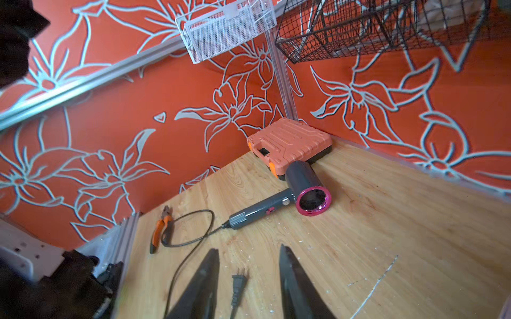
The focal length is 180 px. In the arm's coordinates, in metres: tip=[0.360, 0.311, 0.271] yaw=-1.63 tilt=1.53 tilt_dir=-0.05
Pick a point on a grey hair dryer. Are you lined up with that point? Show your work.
Grey hair dryer: pixel (304, 187)
Where the gripper would land, going straight down: below the image
Gap right in the image ≈ 0.060 m
Gap up in the image ≈ 0.240 m
Image right, in the arm's axes = (cos(yaw), sin(yaw)) = (cos(-1.63), sin(-1.63)) = (-0.059, -0.998)
Image up, in the arm's axes = (-sin(yaw), cos(yaw)) = (0.998, -0.059)
Move = gap right · image right + gap up · image up = 0.060 · (-0.059, -0.998) + 0.240 · (0.998, -0.059) = (0.236, -0.074) m
Goal = tip + move = (0.360, 0.311) + (0.236, -0.074) = (0.596, 0.237) m
Length of the move = √(0.236² + (-0.074)²) = 0.247 m
Lined up (within 0.02 m)? 0.247 ≥ 0.02, so no
